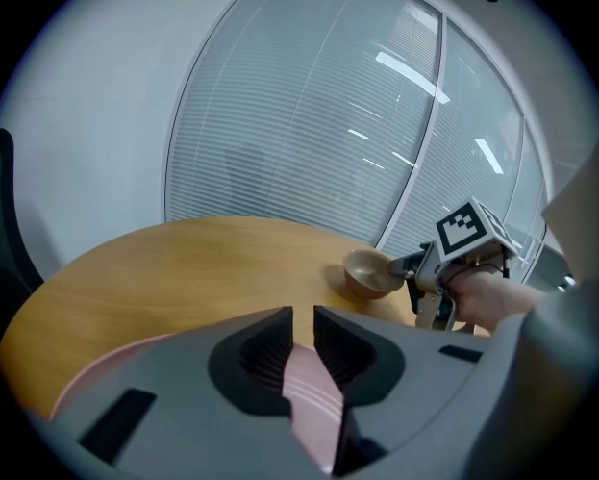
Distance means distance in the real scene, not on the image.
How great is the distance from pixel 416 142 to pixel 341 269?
617 millimetres

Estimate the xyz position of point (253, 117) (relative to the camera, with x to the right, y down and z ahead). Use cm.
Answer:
(-17.2, -45.0, 42.6)

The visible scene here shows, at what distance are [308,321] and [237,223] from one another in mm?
280

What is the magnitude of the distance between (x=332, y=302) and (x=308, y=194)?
426 mm

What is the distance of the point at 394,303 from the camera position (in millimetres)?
253

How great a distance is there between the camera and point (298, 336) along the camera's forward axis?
0.479 ft

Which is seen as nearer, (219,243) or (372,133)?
(219,243)

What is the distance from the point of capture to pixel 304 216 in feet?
1.887

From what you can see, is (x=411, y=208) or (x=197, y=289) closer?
(x=197, y=289)

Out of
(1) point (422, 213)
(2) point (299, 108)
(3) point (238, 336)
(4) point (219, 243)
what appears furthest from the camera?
(1) point (422, 213)

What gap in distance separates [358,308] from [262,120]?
63.3cm

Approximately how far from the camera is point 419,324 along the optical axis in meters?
0.147

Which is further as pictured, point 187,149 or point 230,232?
point 187,149

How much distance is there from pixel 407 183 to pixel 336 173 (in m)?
0.306

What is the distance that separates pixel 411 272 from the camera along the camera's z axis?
7.42 inches

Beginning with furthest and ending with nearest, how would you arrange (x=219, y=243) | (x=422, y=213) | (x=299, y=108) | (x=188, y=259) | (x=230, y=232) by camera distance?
(x=422, y=213), (x=299, y=108), (x=230, y=232), (x=219, y=243), (x=188, y=259)

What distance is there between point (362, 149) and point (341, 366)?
0.610 meters

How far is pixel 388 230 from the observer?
1.857 feet

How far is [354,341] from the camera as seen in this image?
60 mm

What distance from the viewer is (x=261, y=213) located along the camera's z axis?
57.3 cm

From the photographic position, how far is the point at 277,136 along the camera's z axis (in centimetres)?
45.5

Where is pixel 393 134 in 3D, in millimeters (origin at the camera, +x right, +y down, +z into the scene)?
(365, -413, 426)

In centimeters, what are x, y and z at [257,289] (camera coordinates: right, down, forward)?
(-5.8, 6.7, 18.9)
